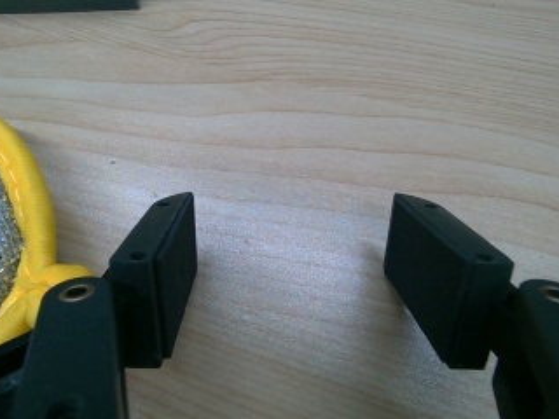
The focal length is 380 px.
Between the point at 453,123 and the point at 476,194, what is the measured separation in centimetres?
3.0

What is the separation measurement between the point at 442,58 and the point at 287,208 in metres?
0.095

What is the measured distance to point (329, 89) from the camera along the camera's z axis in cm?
14.3

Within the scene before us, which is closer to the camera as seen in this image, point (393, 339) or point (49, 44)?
point (393, 339)

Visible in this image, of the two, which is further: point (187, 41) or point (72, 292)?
point (187, 41)

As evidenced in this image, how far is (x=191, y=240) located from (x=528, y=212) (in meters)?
0.104

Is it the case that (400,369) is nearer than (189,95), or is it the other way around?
(400,369)

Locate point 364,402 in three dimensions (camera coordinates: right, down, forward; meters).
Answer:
(0.021, 0.047, 0.094)

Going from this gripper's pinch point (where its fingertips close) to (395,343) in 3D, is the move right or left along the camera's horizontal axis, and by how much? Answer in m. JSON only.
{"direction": "right", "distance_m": 0.027}

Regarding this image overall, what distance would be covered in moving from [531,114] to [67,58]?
0.178m

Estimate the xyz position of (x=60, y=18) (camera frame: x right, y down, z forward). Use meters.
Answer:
(-0.095, -0.083, 0.158)

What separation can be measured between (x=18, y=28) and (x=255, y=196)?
0.130 metres

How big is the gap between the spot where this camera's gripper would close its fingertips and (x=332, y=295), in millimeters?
22

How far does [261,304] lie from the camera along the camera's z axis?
10.4 cm

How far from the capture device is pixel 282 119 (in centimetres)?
13.5

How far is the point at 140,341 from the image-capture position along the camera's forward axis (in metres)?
0.067

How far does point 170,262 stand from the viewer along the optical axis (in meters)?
0.071

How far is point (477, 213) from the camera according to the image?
0.395ft

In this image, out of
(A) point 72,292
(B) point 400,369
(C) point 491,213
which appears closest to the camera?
(A) point 72,292

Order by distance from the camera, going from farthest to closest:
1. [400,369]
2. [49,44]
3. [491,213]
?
[49,44] → [491,213] → [400,369]

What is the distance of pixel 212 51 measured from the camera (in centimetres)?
15.1

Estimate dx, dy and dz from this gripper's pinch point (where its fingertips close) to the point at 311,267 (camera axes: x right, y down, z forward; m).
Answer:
(0.006, 0.010, -0.003)

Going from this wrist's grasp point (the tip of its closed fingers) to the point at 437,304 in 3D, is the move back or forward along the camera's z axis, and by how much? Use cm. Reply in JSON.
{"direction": "back", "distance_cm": 3.8}

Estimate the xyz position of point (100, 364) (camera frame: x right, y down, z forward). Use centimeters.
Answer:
(-2.3, 2.0, 4.7)

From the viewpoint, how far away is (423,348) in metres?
0.100

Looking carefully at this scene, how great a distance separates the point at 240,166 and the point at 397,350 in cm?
7.1

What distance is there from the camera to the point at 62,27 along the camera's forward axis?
6.12 inches
